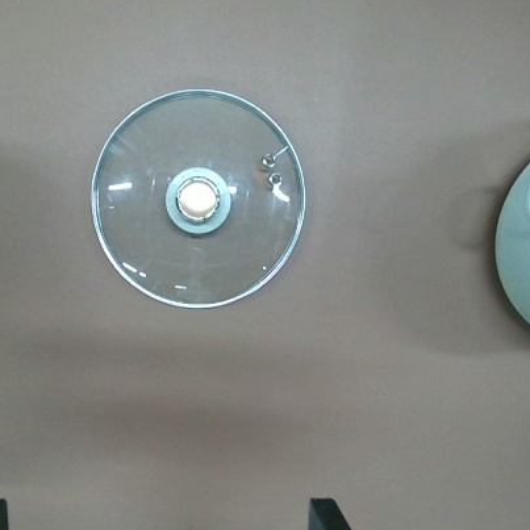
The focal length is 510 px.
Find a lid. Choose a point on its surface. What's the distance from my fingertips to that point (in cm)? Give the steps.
Where the fingertips would meet: at (160, 510), depth ≈ 16.4 cm
Lid: at (197, 186), depth ≈ 51.5 cm
Forward = object depth - fingertip depth = 51.5 - 16.4 = 35.1 cm
Right of the fingertips ≈ 1.6 cm
Down from the fingertips ≈ -19.5 cm
Total distance = sqrt(forward^2 + right^2 + down^2) = sqrt(35.1^2 + 1.6^2 + (-19.5)^2) = 40.2 cm
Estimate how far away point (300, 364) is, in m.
0.61
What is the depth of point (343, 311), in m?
0.59
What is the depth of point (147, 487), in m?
0.64
